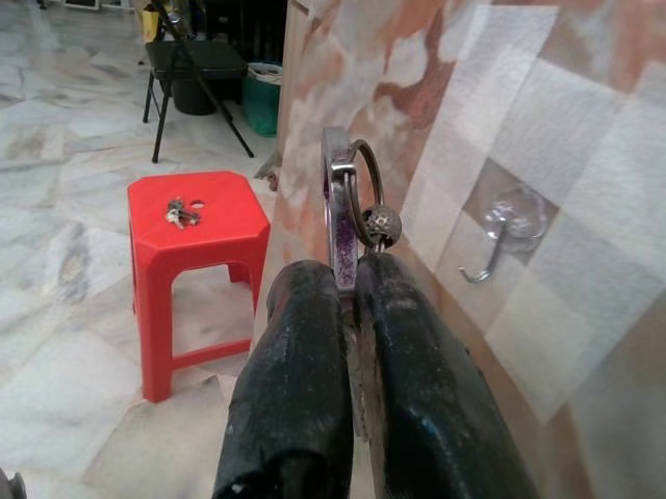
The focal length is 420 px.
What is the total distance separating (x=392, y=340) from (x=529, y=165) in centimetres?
9.0

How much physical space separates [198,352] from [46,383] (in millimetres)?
362

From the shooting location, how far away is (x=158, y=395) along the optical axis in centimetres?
96.8

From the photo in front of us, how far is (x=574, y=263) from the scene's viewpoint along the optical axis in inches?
4.37

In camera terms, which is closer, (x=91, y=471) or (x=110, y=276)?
(x=91, y=471)

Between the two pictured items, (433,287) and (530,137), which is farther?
(433,287)

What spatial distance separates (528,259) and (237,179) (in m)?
0.91

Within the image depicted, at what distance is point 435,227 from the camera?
0.574ft

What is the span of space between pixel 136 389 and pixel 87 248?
54.2 centimetres

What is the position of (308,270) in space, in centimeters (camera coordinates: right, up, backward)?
(-0.4, -0.5, -8.7)

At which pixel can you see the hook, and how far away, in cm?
[497,244], 13.9 cm

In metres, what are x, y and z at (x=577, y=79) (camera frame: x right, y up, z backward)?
(0.067, 0.045, -0.113)

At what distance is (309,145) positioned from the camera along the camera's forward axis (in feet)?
0.97

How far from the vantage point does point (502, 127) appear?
0.14 m

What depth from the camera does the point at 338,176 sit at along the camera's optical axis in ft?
0.35

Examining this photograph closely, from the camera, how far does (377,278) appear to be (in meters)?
0.08

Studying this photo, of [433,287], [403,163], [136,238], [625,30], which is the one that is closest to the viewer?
[625,30]

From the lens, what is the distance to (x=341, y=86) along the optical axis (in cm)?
25.1
